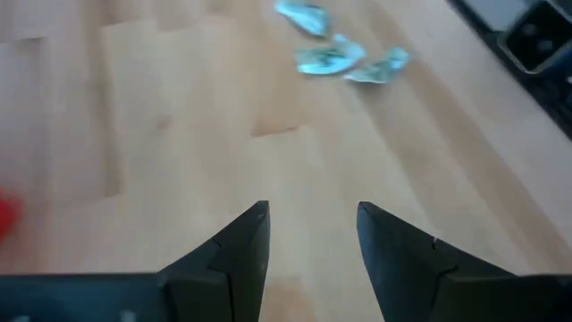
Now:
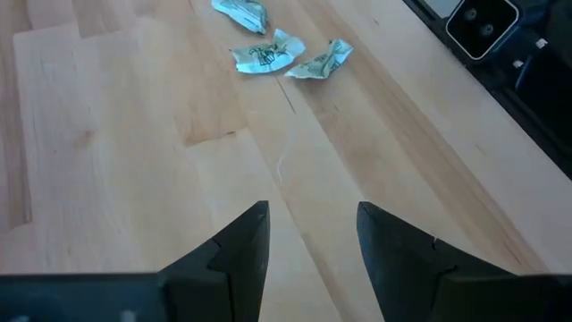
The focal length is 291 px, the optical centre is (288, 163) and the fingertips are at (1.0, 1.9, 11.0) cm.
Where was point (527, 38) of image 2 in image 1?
out of view
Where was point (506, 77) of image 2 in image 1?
[559, 92]
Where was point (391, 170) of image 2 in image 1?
[440, 172]
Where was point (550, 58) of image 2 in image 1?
out of view
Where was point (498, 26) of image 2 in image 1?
[556, 42]
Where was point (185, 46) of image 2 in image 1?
[251, 45]
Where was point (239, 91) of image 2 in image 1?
[300, 90]
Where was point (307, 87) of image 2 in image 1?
[364, 90]
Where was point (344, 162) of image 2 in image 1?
[396, 162]
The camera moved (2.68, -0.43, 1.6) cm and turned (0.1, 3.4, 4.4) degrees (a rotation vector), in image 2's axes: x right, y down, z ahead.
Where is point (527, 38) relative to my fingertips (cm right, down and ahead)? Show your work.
In image 1: out of view, so can't triangulate
Depth by eye: about 20.1 cm
Right of the camera: about 16.8 cm
Down from the camera: about -8.8 cm
From the fingertips = (right, down, depth) - fingertips = (16.8, -8.8, 20.1) - (1.0, 1.9, 11.0) = (15.8, -10.7, 9.1) cm
Between the fingers? no
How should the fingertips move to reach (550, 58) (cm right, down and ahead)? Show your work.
In image 1: out of view, so can't triangulate
Depth by eye: about 20.4 cm
Right of the camera: about 18.7 cm
Down from the camera: about -7.5 cm
From the fingertips = (right, down, depth) - fingertips = (18.7, -7.5, 20.4) - (1.0, 1.9, 11.0) = (17.7, -9.4, 9.4) cm
Between the fingers? no
